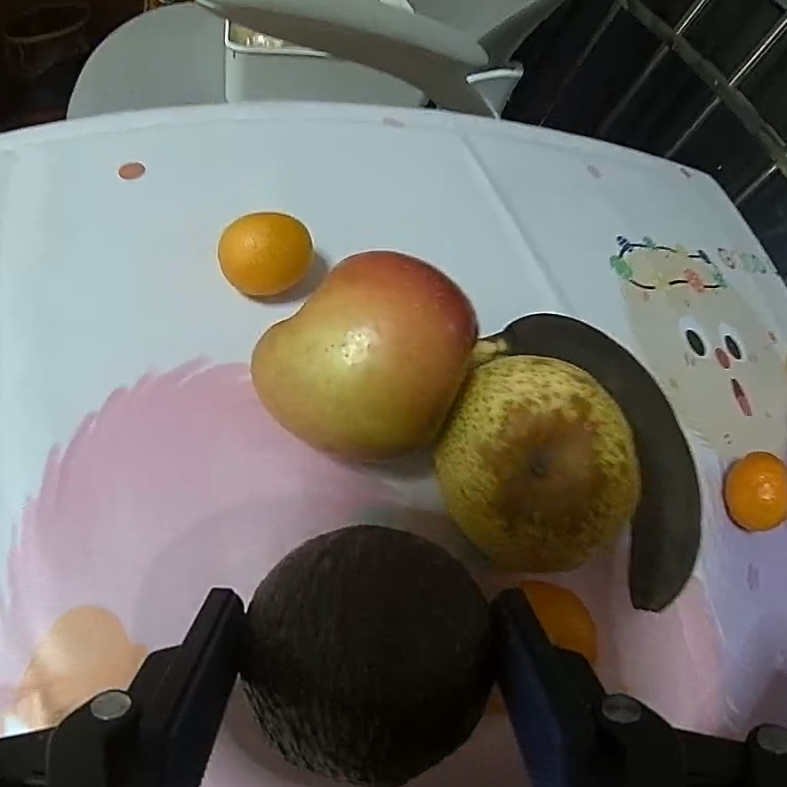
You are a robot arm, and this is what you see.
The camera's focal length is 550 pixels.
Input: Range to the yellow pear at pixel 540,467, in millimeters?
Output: 152 mm
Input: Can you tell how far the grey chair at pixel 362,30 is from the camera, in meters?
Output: 0.293 m
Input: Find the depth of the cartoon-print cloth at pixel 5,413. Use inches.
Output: 6.3 in
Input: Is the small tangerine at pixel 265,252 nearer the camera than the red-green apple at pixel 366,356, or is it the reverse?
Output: The red-green apple
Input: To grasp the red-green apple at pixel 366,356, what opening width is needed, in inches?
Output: 2.5 in
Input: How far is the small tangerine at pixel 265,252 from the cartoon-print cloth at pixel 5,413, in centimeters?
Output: 10.8 cm
